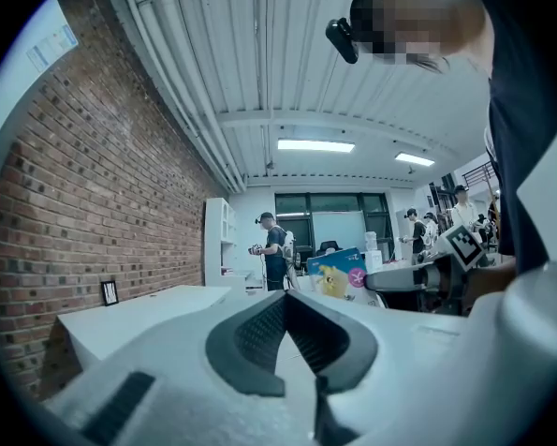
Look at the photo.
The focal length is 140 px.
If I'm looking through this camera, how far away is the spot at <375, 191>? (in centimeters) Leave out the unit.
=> 389.4
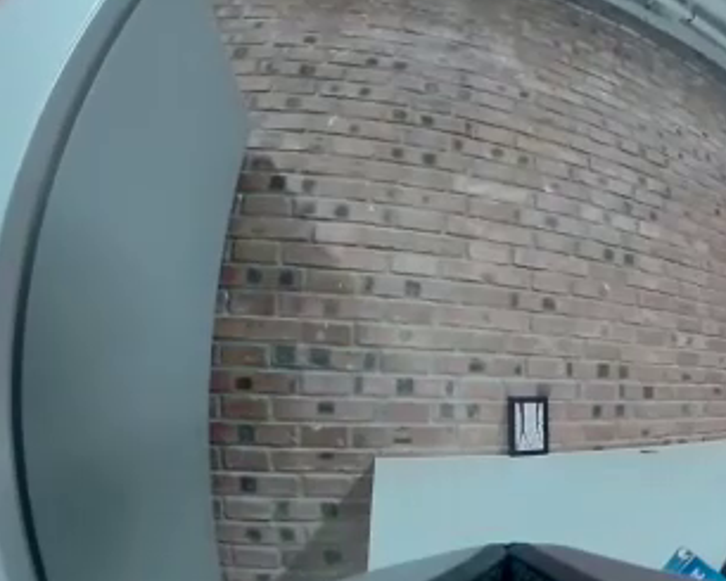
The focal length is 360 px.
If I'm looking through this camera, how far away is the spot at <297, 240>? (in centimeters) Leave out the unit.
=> 90.6
